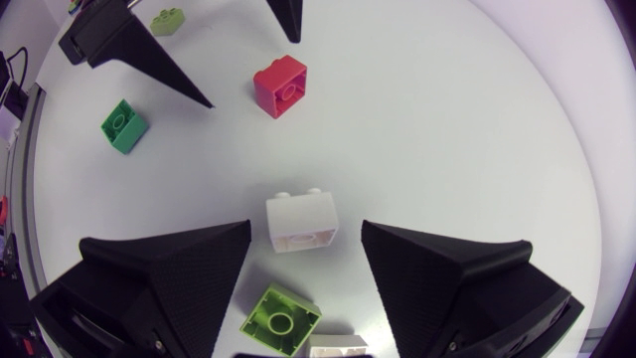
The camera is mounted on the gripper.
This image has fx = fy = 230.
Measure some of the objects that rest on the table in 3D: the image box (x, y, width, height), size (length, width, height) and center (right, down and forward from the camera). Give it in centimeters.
- white toy brick: [266, 188, 72, 65]; [3.0, 2.7, 3.8]; [-0.9, 2.3, 11.7] cm
- red toy brick: [253, 55, 54, 63]; [3.4, 2.4, 3.0]; [-2.6, -6.0, 14.5] cm

